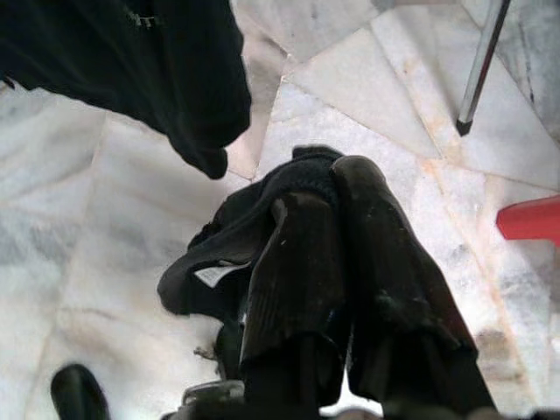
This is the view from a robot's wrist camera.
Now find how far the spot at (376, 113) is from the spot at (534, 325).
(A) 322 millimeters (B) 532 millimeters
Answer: (B) 532 millimeters
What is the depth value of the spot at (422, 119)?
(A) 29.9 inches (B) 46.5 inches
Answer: (A) 29.9 inches
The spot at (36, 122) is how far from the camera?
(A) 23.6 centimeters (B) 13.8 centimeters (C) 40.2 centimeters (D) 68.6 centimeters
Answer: (D) 68.6 centimeters
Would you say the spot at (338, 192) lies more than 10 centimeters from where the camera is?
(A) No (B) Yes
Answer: (A) No
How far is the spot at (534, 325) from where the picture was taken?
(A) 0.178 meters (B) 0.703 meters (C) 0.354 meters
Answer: (B) 0.703 meters
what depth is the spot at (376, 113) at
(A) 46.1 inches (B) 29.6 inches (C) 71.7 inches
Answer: (B) 29.6 inches
